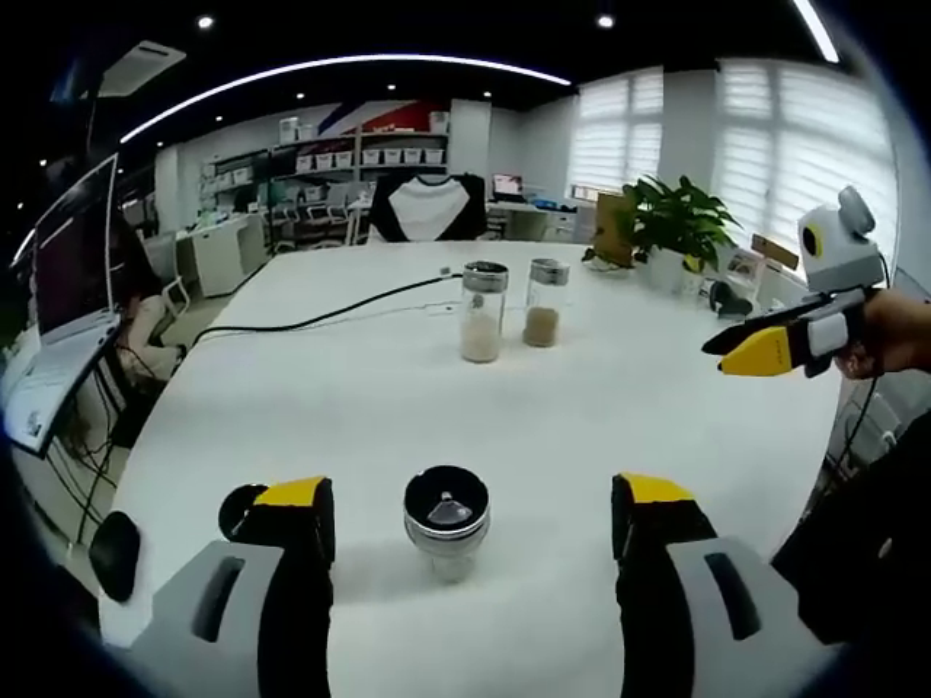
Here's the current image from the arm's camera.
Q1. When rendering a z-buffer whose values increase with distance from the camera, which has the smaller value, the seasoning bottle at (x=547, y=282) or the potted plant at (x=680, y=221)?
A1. the seasoning bottle

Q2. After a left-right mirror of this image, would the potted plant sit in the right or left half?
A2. left

